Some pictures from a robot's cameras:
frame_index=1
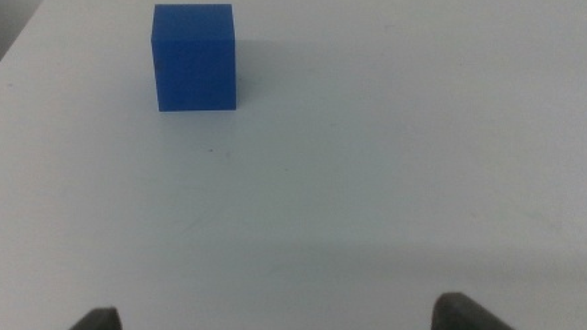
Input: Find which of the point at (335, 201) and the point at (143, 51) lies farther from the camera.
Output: point at (143, 51)
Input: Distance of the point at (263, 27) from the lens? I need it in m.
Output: 0.497
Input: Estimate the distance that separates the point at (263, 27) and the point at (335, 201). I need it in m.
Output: 0.220
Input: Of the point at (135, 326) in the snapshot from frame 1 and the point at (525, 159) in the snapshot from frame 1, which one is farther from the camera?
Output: point at (525, 159) in the snapshot from frame 1
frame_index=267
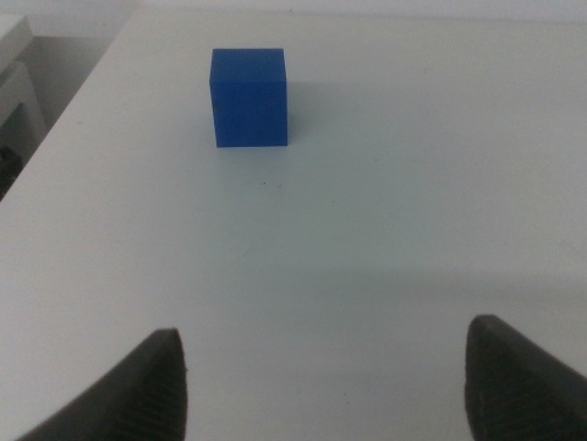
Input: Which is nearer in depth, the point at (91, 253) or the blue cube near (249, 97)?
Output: point at (91, 253)
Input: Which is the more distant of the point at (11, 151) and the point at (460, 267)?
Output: point at (11, 151)
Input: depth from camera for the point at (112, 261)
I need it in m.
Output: 0.309
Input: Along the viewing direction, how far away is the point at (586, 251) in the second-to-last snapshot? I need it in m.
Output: 0.304
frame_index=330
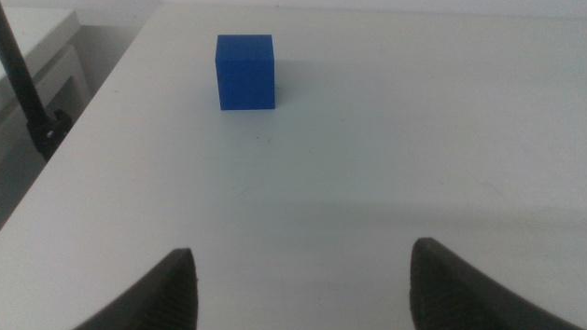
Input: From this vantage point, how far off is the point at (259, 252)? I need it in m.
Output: 0.267
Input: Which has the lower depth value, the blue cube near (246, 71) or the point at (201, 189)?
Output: point at (201, 189)
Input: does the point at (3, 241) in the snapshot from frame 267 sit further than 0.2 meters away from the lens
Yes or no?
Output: Yes.
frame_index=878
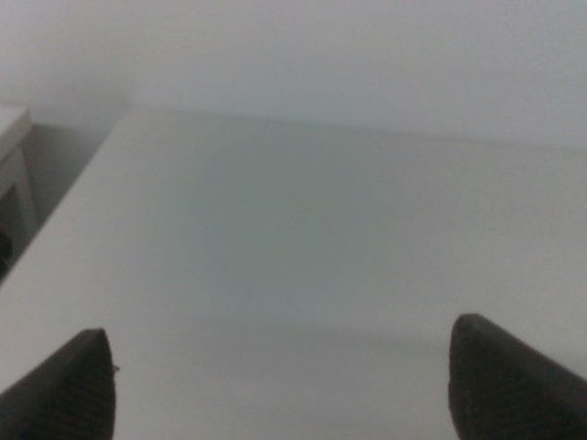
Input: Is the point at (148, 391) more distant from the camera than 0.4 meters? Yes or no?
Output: No.
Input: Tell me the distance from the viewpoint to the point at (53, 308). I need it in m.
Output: 0.365
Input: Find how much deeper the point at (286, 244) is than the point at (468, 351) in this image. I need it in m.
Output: 0.339
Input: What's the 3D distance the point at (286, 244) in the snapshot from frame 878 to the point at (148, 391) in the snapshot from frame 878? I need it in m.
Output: 0.171
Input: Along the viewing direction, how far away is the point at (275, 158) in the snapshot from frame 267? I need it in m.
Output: 0.385
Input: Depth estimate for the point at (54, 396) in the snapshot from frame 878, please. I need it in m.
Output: 0.087
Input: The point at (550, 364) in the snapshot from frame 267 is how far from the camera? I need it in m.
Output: 0.091
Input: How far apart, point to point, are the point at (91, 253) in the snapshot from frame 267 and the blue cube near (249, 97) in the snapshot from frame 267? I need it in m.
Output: 0.142
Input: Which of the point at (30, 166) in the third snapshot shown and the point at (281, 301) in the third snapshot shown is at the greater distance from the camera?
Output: point at (30, 166) in the third snapshot shown
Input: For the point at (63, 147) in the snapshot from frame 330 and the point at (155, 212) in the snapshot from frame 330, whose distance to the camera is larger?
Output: point at (63, 147) in the snapshot from frame 330
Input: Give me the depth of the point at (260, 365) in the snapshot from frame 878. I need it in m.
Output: 0.340
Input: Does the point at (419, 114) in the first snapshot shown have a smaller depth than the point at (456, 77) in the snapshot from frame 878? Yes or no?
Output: Yes.
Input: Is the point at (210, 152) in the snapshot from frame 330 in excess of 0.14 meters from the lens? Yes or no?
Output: Yes.
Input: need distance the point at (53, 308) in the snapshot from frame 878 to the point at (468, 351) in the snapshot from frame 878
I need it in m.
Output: 0.323
